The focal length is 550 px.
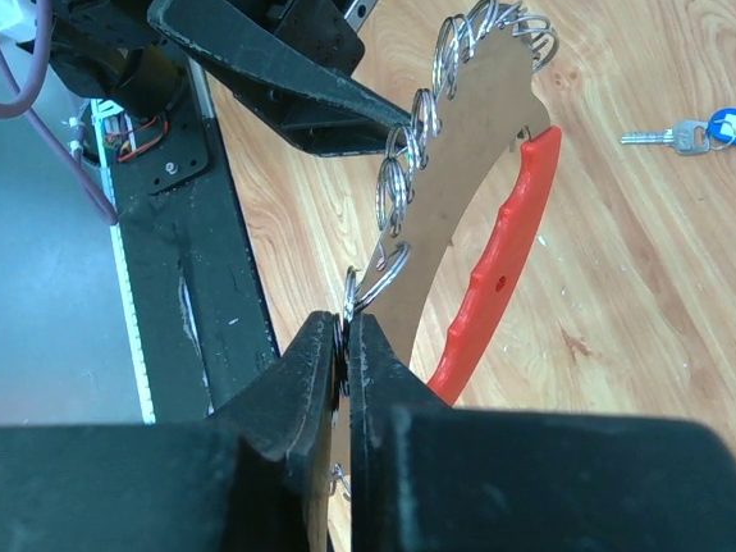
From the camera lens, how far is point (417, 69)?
44.2 centimetres

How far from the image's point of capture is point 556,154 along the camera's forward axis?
0.197m

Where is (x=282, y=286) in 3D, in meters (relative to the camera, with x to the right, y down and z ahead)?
(-0.070, 0.008, 0.441)

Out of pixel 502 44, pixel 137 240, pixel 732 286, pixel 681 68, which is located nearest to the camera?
pixel 502 44

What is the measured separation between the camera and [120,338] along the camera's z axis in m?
0.474

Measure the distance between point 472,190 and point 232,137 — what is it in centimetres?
36.6

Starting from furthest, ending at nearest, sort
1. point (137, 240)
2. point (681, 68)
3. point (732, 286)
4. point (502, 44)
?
point (137, 240) > point (681, 68) > point (732, 286) > point (502, 44)

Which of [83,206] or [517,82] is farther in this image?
[83,206]

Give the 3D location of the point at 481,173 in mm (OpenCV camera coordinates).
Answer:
(34, -31, 168)

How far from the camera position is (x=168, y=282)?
46.9 cm

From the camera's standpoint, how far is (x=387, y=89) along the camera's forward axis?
1.466ft

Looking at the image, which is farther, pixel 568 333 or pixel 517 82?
pixel 568 333

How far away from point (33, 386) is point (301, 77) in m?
0.441

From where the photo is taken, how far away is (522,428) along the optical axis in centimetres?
3.5

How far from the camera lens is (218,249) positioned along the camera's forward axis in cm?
46.3

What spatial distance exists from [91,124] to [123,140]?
5.2 centimetres

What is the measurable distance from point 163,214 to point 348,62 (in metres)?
0.286

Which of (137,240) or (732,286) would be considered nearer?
(732,286)

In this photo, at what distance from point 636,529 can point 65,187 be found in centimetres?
59.9

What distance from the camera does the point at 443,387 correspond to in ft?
0.676

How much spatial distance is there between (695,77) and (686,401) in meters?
0.216

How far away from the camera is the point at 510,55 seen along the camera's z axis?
15.7 cm

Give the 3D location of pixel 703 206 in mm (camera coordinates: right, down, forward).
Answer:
(215, -45, 361)
